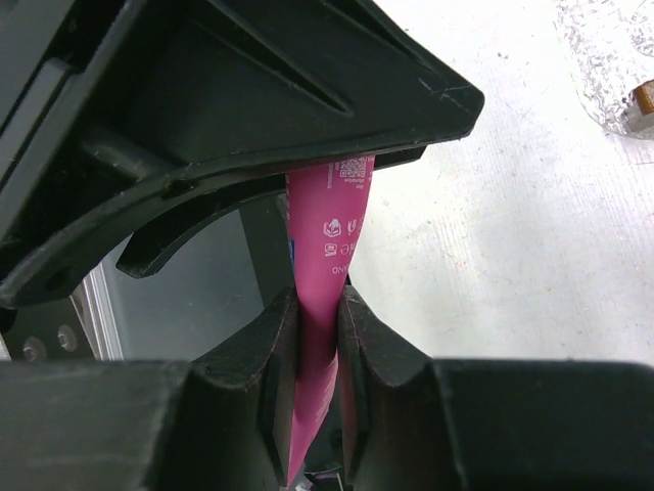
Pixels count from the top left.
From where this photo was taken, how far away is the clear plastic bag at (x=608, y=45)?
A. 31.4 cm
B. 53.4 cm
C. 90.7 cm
A. 31.4 cm

